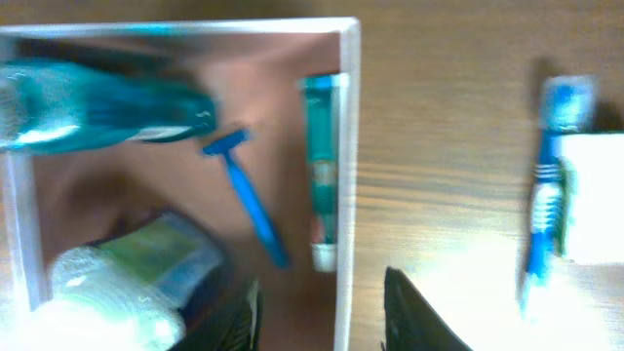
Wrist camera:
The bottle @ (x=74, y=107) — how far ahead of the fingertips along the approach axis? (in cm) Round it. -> Ignoring sideways offset, the bottle @ (x=74, y=107) is ahead of the fingertips along the approach axis by 5 cm.
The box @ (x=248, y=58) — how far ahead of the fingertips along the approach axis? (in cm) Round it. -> Ignoring sideways offset, the box @ (x=248, y=58) is ahead of the fingertips along the approach axis by 19 cm.
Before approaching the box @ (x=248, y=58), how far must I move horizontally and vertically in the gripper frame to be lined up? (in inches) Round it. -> The alignment correction needed for the box @ (x=248, y=58) in the tool frame is 2 in left and 2 in up.
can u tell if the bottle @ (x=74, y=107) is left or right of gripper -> In the photo, the bottle @ (x=74, y=107) is found to the left of the gripper.
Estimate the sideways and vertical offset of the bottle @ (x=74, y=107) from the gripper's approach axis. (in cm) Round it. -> In the gripper's own frame, pointing the fingers straight at the bottle @ (x=74, y=107) calls for a shift of 9 cm left and 4 cm up.
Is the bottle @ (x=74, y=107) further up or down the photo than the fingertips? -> In the photo, the bottle @ (x=74, y=107) appears further up.
